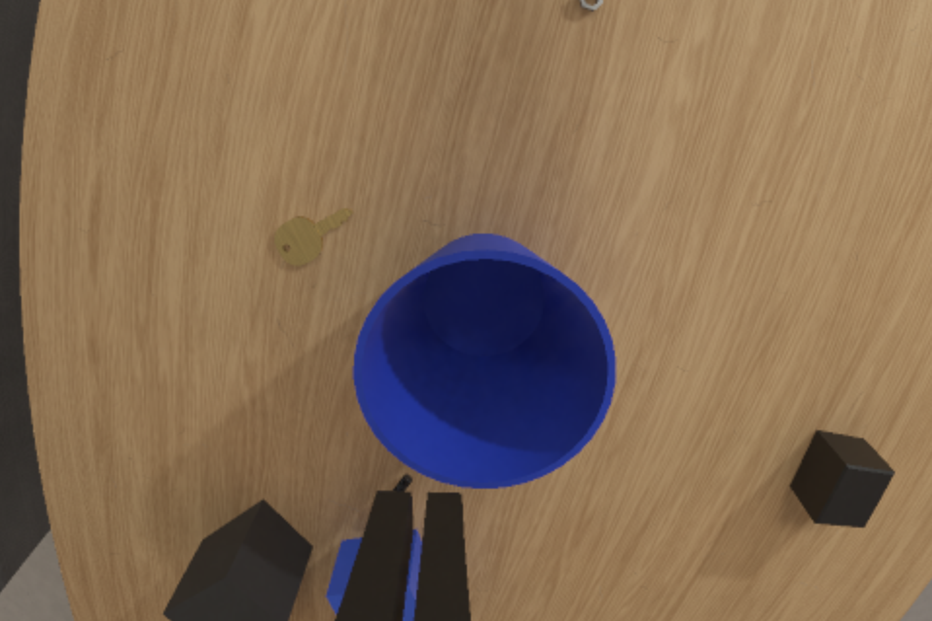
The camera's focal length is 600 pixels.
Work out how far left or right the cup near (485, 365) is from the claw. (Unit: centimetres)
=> right: 1.7 centimetres
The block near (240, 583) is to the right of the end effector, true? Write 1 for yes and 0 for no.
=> 0
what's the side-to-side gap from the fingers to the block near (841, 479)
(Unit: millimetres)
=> right: 215 millimetres
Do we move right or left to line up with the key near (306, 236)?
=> left
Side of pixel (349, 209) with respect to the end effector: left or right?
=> left
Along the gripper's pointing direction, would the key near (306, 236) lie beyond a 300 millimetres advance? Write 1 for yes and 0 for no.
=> 0
